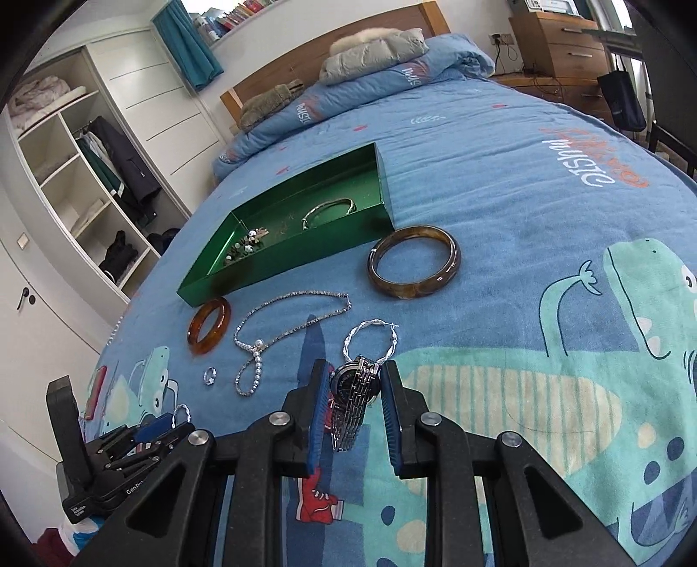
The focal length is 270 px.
The surface at (150, 187) has a depth from the camera of 111 centimetres.
The image puts the surface at (296, 448) at a depth of 7 centimetres.
Seen from the camera, of the surface at (514, 107) and the surface at (545, 236) the further one is the surface at (514, 107).
In this image, the depth of the surface at (222, 397) is roughly 21 centimetres.
Measured from the camera, the surface at (478, 250) is 19 centimetres away.
The surface at (545, 236) and the surface at (478, 250) are 6 centimetres apart.
From where the picture was taken, the surface at (470, 444) is about 7 centimetres away.
